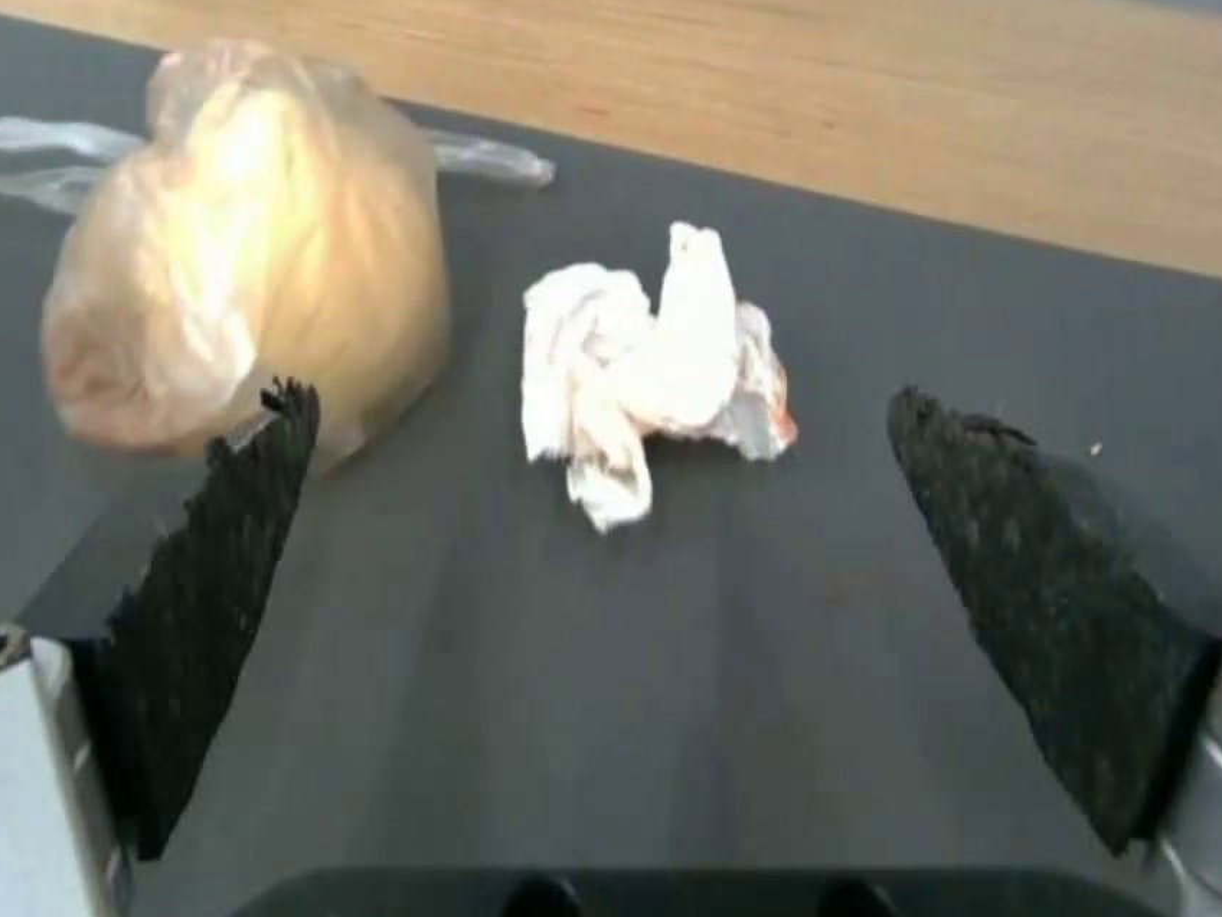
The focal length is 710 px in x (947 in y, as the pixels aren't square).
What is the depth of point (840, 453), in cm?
19.4
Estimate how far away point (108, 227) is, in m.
0.144
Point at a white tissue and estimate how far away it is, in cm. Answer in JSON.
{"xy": [618, 372], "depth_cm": 16.5}
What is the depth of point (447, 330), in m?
0.187
